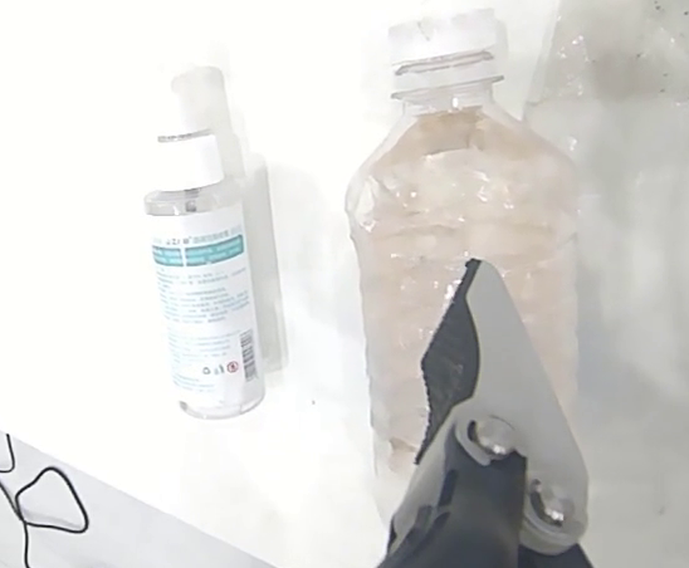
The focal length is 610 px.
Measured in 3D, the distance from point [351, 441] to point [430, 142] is 144 mm.
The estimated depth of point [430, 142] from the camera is 197 mm.
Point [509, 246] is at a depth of 203 mm.
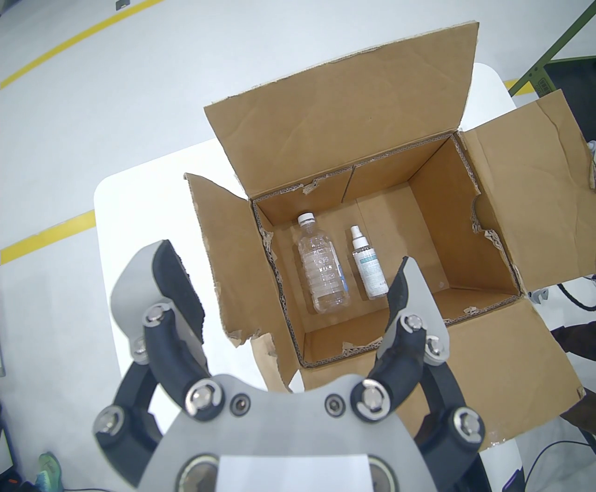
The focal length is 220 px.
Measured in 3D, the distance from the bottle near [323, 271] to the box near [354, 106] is 248 mm.
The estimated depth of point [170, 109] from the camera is 1225 mm.
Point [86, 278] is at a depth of 1144 mm.
